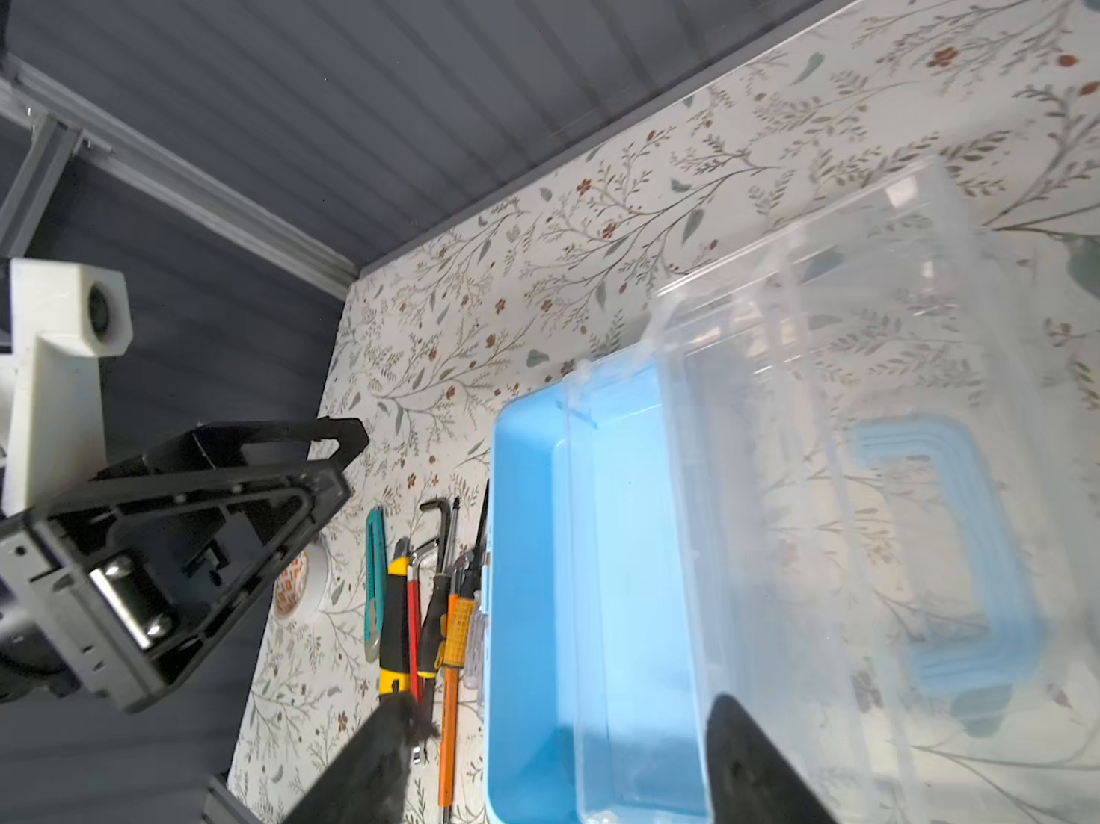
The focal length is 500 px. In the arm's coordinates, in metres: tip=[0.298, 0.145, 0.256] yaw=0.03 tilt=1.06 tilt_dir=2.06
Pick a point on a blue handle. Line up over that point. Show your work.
Blue handle: pixel (991, 661)
Where the gripper would land: (839, 696)
Gap right in the image: about 0.069 m
Gap up in the image: about 0.014 m
Image right, in the arm's axes = (cos(yaw), sin(yaw)) = (cos(0.03), sin(0.03)) = (1.000, 0.030)
Image up, in the arm's axes = (-sin(yaw), cos(yaw)) = (-0.030, 1.000)
Move = gap right * image right + gap up * image up = 0.069 * (1.000, 0.030) + 0.014 * (-0.030, 1.000) = (0.069, 0.016) m
Target = tip + move = (0.298, 0.145) + (0.069, 0.016) = (0.367, 0.161) m
Length of the move = sqrt(0.069^2 + 0.016^2) = 0.071 m
Already lined up (within 0.02 m)? 0.071 >= 0.02, so no
